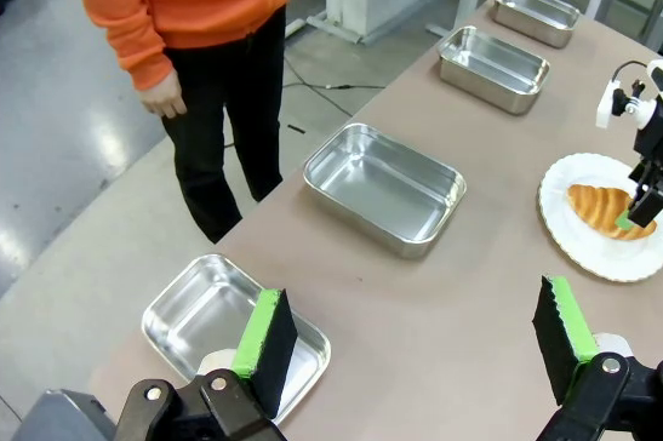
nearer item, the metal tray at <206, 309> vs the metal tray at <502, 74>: the metal tray at <206, 309>
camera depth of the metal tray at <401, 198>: 57.6 centimeters
